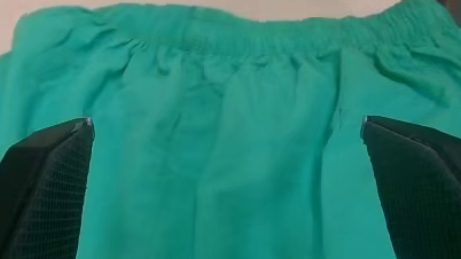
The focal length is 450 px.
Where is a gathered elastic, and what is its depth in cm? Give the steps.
Position in the image: (415, 21)
Edges: (121, 32), (453, 22)
Span in the image = √((453 - 121)² + (32 - 22)²) = 332 px
Real span ≈ 19.4 cm
Depth = focal length · real span / span in the image = 450 · 19.4 / 332 = 26.3 cm
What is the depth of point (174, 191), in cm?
20.8
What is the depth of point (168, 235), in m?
0.194
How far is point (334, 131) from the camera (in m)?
0.213
